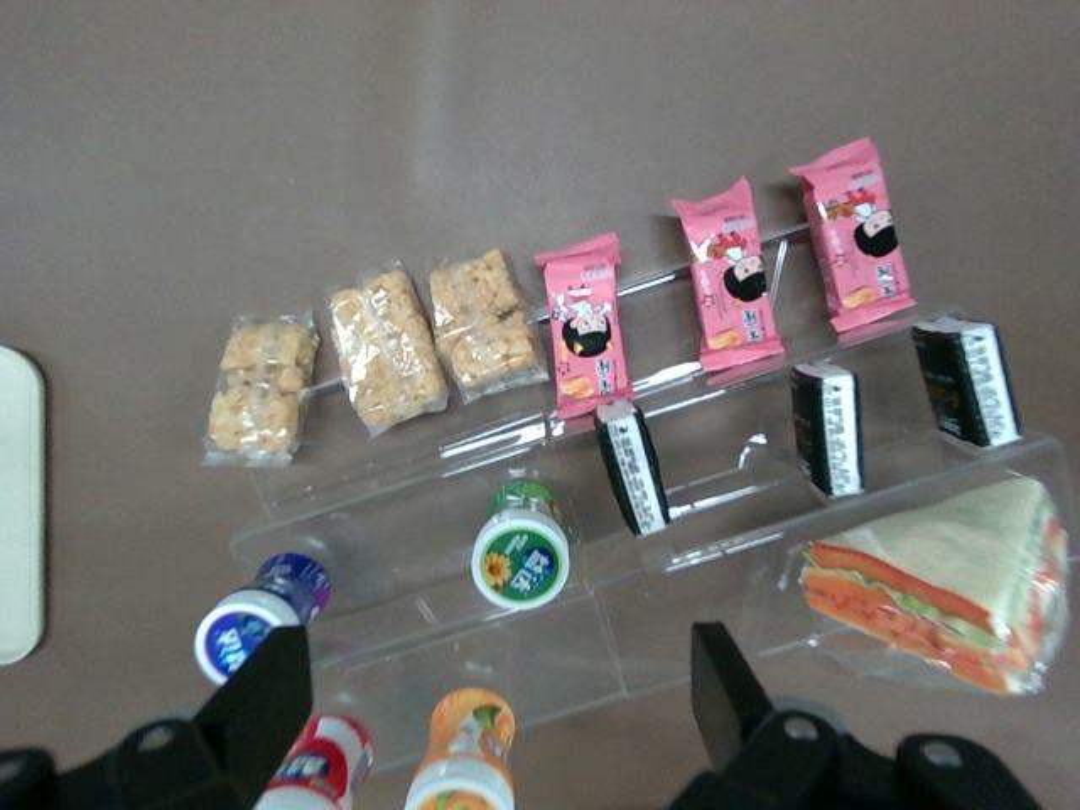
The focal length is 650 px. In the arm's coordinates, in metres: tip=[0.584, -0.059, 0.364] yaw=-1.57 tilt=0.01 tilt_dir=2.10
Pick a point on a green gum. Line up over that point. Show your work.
Green gum: pixel (522, 547)
Where the gripper would land: (541, 412)
Offset right in the picture ≈ -0.008 m
Offset up in the picture ≈ -0.053 m
Picture right, in the arm's axes = (cos(yaw), sin(yaw)) = (cos(-1.57), sin(-1.57)) = (0.001, -1.000)
Picture up, in the arm's axes = (-sin(yaw), cos(yaw)) = (1.000, 0.001)
Move = offset right × picture right + offset up × picture up = -0.008 × (0.001, -1.000) + (-0.053) × (1.000, 0.001) = (-0.053, 0.008) m
New position = tip + move = (0.584, -0.059) + (-0.053, 0.008) = (0.531, -0.051) m
Distance to move = √((-0.053)² + 0.008²) = 0.054 m
Already lined up (within 0.02 m)? 0.054 ≥ 0.02, so no
